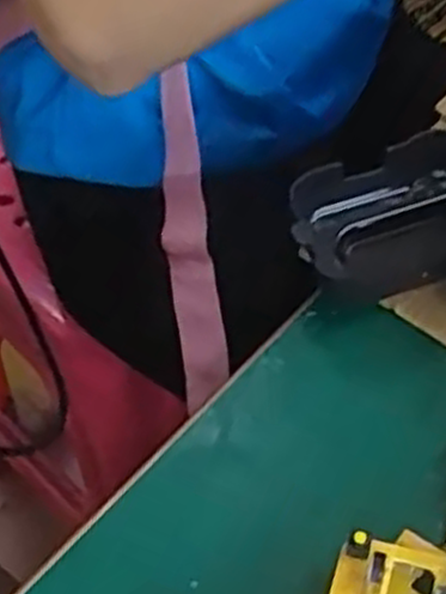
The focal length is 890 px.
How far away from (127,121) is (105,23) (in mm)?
186

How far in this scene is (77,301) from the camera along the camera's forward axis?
1.979 ft

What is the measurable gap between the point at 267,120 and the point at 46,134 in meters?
0.128

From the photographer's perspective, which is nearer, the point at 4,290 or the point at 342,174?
the point at 342,174

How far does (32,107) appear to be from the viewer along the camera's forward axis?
53.5 centimetres

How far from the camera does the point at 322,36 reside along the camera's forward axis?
1.828 ft

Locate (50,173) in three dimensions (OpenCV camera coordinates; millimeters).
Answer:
(-99, -70, 535)

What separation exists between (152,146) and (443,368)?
0.264m

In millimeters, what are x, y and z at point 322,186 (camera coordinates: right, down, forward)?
(34, -37, 307)

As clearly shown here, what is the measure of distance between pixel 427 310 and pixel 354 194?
50mm

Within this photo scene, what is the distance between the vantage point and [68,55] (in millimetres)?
338

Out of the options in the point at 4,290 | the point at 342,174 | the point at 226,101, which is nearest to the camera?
the point at 342,174

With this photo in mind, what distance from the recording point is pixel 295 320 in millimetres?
301

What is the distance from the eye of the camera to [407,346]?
0.966ft

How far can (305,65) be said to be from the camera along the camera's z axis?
0.543 m

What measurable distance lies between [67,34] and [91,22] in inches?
0.53

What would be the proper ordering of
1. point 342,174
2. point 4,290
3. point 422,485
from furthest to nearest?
1. point 4,290
2. point 342,174
3. point 422,485

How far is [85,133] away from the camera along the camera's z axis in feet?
1.704

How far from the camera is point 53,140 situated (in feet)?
1.745

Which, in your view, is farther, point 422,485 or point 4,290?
point 4,290

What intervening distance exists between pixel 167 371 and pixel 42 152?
6.02 inches

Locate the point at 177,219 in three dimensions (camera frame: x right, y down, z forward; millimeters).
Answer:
(-25, -42, 509)
